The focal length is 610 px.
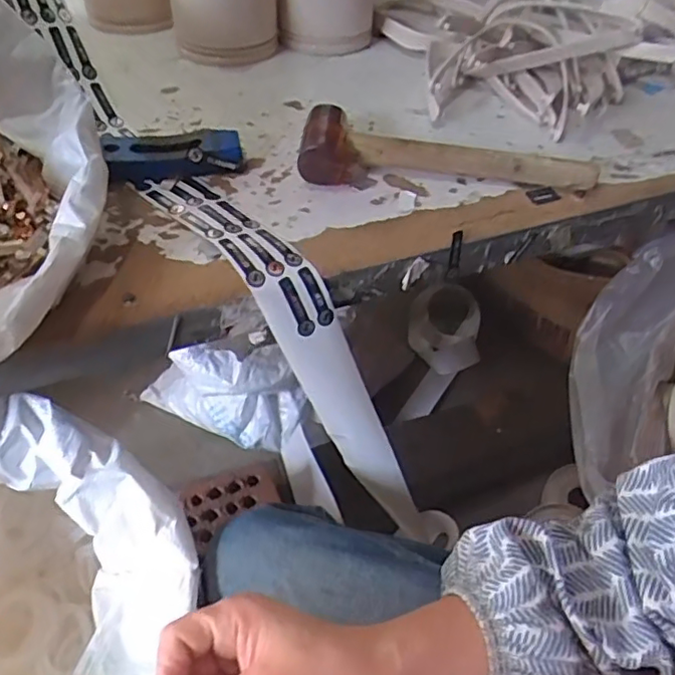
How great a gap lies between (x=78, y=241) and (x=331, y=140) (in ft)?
0.831

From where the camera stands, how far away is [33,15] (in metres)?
0.635

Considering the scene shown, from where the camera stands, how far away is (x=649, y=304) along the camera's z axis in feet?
2.635

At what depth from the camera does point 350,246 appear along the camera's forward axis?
0.541 meters

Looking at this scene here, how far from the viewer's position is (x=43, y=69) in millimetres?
490

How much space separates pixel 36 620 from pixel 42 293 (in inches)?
12.43

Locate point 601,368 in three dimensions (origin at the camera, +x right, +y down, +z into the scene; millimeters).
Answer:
(343, 40, 797)

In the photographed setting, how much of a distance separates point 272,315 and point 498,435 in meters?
0.741

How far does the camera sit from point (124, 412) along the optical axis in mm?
1237

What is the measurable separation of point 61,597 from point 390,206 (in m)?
0.476

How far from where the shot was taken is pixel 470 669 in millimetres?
324

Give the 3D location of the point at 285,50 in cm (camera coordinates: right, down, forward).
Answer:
(-7.1, -39.2, 83.6)

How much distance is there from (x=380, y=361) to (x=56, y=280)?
3.479 feet

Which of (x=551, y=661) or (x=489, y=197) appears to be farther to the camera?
(x=489, y=197)

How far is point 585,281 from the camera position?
1.218 metres

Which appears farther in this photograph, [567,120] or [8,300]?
[567,120]

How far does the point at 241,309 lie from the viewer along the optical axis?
50.3 cm

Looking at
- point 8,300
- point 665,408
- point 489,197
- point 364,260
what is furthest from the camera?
point 665,408

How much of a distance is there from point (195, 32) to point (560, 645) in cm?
79.8

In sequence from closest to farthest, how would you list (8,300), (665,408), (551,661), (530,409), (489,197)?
(551,661)
(8,300)
(489,197)
(665,408)
(530,409)

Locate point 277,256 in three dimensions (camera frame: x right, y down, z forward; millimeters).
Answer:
(-50, -68, 515)

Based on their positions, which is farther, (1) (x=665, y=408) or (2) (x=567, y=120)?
(1) (x=665, y=408)

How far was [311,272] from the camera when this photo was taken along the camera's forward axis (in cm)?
51.4
